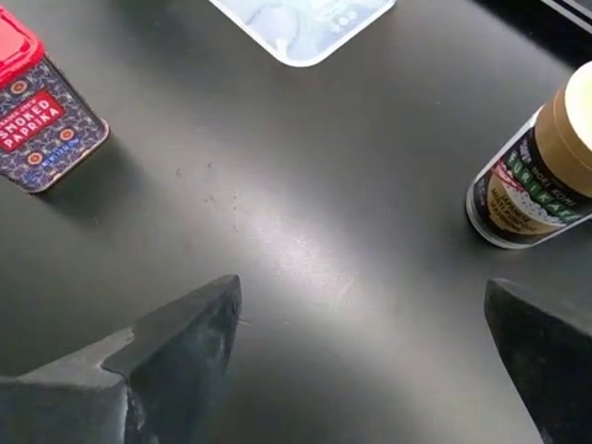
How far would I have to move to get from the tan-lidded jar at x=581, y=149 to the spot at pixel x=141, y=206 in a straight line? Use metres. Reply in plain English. The 3D distance between the tan-lidded jar at x=581, y=149 and the spot at pixel x=141, y=206 comes to 0.239 m.
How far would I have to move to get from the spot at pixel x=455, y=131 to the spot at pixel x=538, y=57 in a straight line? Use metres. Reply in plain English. The 3D distance between the spot at pixel x=455, y=131 and the spot at pixel x=538, y=57 comes to 0.103 m.
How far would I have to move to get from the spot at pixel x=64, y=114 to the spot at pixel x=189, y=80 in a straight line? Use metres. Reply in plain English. The 3D distance between the spot at pixel x=64, y=114 and the spot at pixel x=189, y=80 comes to 0.086 m.
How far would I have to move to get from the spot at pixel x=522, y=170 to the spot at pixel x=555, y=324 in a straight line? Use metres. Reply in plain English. The 3D distance between the spot at pixel x=522, y=170 and the spot at pixel x=555, y=324 comes to 0.138 m.
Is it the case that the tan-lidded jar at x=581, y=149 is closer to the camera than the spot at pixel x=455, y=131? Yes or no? yes
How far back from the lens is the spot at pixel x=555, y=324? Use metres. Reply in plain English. Measured from the camera, the spot at pixel x=555, y=324 is 0.075 m away.
